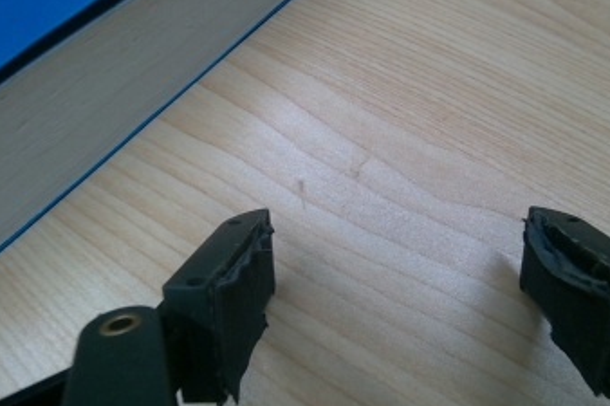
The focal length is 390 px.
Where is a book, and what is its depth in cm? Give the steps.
Location: (69, 109)
Opposite edges: (66, 39), (141, 126)
Size in the image = √((141 - 66)² + (126 - 39)²) = 115 px
Actual size ≈ 3.3 cm
Depth = focal length × actual size / size in the image = 390 × 3.3 / 115 = 11.2 cm
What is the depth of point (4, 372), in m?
0.094
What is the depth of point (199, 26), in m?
0.129
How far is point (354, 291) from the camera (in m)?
0.105
